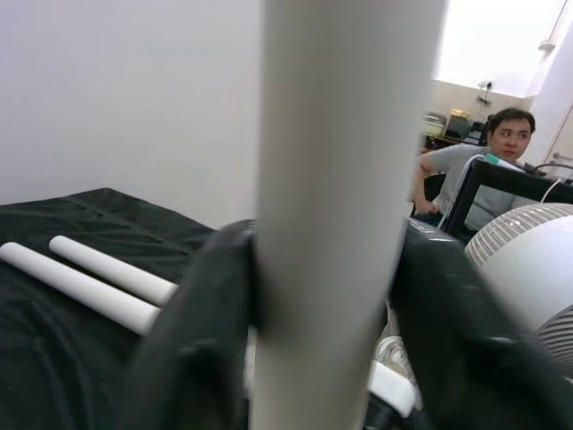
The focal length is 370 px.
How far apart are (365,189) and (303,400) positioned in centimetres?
5.0

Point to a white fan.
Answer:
(529,260)

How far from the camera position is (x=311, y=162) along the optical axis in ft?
0.20

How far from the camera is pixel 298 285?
70 mm

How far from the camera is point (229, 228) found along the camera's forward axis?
0.267 feet

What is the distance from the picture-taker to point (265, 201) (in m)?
0.07

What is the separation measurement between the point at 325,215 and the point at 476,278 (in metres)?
0.03

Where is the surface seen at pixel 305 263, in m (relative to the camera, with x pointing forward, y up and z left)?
(0.068, -0.009, -0.003)

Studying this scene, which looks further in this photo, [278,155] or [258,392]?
[258,392]

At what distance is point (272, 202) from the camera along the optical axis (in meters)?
0.07

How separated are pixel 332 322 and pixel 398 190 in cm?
2.9

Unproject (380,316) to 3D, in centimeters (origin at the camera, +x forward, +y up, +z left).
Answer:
(7.8, -2.2, -2.0)

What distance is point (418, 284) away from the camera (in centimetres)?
6.5

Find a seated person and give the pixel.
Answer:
[457,165]

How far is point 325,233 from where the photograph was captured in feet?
0.21

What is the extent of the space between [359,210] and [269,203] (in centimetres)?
1.6

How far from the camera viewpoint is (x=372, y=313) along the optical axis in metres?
0.07
